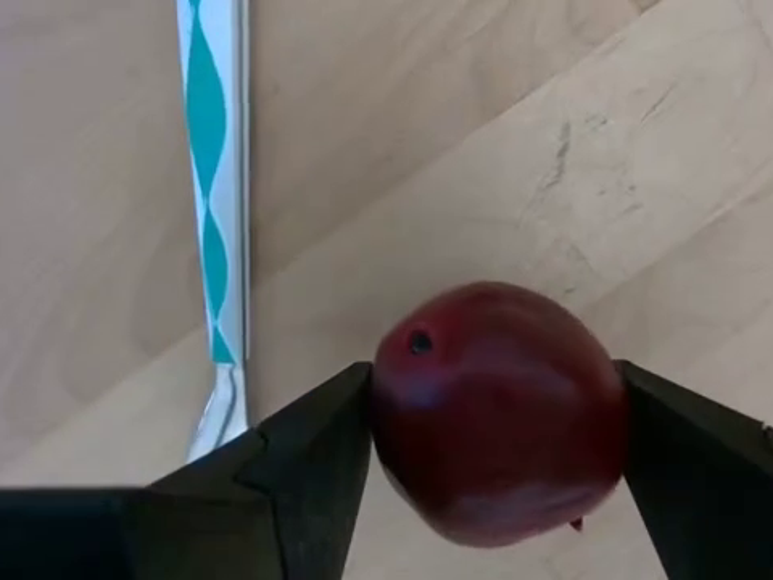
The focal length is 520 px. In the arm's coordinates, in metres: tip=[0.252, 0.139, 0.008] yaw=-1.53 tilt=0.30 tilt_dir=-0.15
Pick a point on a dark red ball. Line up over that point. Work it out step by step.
Dark red ball: at (496, 411)
Going straight down, the gripper lands at: (487, 381)
Gap right in the image ≈ -0.003 m
Gap up in the image ≈ 0.001 m
Image right, in the arm's axes = (cos(yaw), sin(yaw)) = (cos(-1.53), sin(-1.53)) = (0.041, -0.999)
Image up, in the arm's axes = (-sin(yaw), cos(yaw)) = (0.999, 0.041)
Move = gap right * image right + gap up * image up = -0.003 * (0.041, -0.999) + 0.001 * (0.999, 0.041) = (0.001, 0.003) m
Goal = tip + move = (0.252, 0.139) + (0.001, 0.003) = (0.253, 0.142) m
Length of the move = sqrt(0.001^2 + 0.003^2) = 0.003 m
Already lined up (within 0.02 m)? 0.003 < 0.02, so yes
